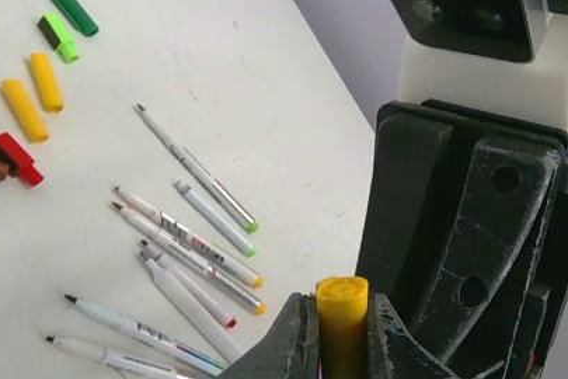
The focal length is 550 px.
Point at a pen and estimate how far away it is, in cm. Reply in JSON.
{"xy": [247, 221], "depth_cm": 45.3}
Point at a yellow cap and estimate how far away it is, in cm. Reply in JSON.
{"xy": [342, 296], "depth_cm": 12.2}
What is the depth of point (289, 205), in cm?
52.0
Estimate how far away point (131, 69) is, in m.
0.445
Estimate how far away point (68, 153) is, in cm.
36.5
